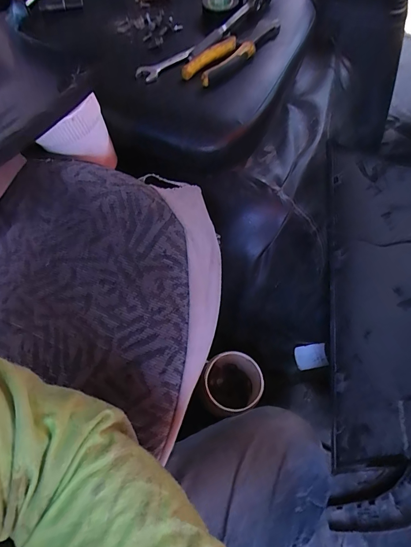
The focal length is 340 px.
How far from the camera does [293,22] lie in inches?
21.84

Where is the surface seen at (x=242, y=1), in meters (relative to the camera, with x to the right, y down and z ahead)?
(0.057, -0.422, 0.528)

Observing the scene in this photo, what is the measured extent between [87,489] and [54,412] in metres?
0.049

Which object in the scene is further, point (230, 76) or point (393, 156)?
point (393, 156)

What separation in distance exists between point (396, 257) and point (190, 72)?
469 mm

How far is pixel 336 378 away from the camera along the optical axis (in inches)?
20.71

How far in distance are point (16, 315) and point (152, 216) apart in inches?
6.43

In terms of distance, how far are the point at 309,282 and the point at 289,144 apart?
0.751 feet

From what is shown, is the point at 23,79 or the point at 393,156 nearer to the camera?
the point at 23,79

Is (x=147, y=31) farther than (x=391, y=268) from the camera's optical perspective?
No

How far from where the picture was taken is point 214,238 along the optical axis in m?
0.362

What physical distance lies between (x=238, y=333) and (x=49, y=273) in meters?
0.368

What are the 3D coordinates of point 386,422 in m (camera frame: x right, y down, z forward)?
(0.297, 0.244, 0.557)

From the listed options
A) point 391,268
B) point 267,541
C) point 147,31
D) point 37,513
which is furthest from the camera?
point 391,268

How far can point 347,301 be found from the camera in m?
0.556

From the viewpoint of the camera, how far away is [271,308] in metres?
0.602

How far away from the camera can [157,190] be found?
384 millimetres

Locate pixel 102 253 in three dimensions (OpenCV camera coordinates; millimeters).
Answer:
(-103, -21, 342)

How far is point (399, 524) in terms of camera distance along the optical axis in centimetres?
54.3

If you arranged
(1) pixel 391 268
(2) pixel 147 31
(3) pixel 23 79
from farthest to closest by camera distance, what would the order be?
(1) pixel 391 268 → (2) pixel 147 31 → (3) pixel 23 79

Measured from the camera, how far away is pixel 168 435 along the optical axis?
1.024ft

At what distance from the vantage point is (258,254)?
519mm

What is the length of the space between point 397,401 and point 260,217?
0.385 metres
